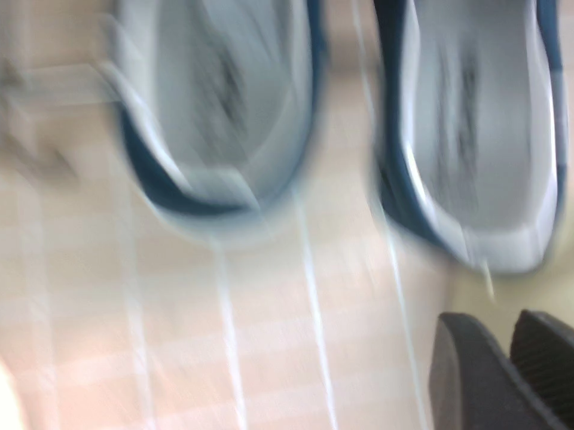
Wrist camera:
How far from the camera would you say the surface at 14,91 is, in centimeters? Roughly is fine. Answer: 28 cm
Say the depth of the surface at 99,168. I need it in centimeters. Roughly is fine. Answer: 28 cm
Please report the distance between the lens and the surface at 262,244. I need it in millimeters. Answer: 286 mm
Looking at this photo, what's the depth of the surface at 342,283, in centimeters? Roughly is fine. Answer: 29 cm
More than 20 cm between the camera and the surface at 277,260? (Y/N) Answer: Y
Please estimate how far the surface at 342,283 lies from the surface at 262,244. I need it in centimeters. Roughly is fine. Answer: 5 cm
